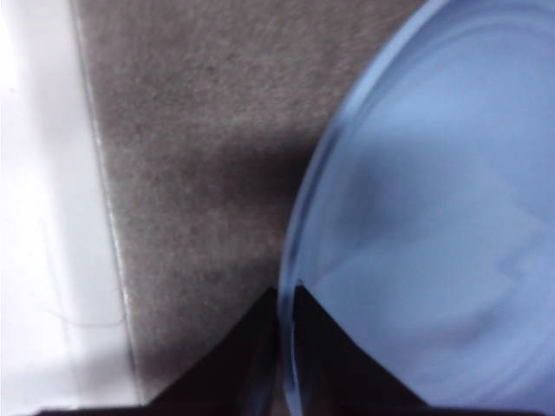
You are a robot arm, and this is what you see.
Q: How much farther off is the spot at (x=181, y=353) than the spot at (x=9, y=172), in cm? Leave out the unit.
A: 2.6
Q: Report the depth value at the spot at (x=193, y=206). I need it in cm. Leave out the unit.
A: 13.4
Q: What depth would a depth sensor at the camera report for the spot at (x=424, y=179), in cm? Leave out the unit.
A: 15.6
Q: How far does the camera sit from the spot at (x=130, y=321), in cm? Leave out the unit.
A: 13.4
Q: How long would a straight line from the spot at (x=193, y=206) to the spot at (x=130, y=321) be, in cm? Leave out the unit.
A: 4.5
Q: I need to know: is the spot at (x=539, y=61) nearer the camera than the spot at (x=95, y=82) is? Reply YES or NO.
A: NO
